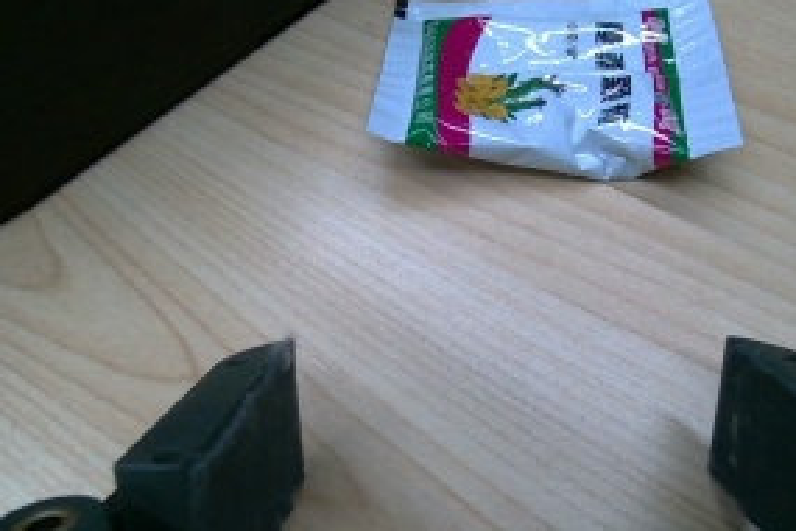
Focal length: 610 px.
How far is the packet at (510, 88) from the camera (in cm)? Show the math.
Actual size ≈ 7.9 cm
Endpoints: (378, 88), (727, 88)
Size in the image = 727 - 378 = 349 px
Distance from the camera = focal length · actual size / size in the image = 610 · 7.9 / 349 = 13.8 cm
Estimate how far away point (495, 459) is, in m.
0.105
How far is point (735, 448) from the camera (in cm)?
8.5
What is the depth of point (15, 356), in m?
0.114
